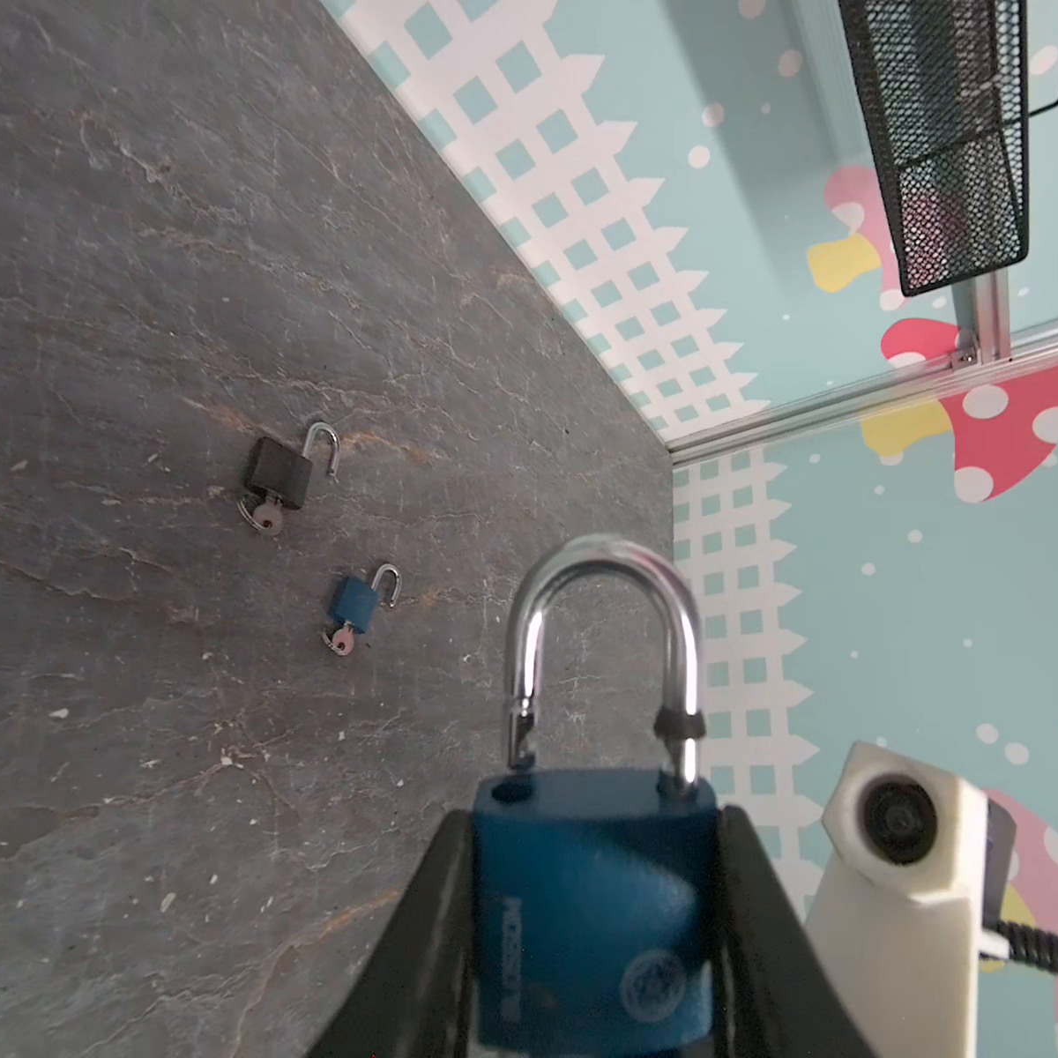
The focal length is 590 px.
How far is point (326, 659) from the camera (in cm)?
34.3
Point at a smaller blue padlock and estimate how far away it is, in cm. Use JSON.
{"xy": [353, 607], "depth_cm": 35.6}
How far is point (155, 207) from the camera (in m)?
0.31
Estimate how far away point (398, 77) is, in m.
0.53
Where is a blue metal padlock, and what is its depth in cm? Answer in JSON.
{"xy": [593, 846], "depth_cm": 8.0}
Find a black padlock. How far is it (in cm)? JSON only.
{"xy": [276, 475], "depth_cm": 32.7}
